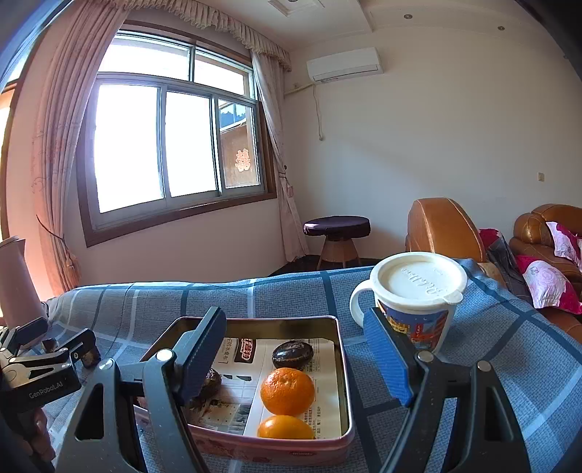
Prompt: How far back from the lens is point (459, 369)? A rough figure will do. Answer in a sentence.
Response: It's about 60 millimeters away.

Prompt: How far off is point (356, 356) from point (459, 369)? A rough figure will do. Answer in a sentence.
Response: It's about 186 millimeters.

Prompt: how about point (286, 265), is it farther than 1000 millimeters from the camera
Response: Yes

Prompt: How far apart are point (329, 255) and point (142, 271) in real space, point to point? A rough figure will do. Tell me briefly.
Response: Somewhere around 1521 millimeters.

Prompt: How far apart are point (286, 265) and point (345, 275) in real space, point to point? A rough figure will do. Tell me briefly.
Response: Looks like 2192 millimeters.

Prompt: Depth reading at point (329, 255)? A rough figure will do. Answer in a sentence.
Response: I'd say 2010 millimeters.

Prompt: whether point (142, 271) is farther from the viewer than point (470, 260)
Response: Yes

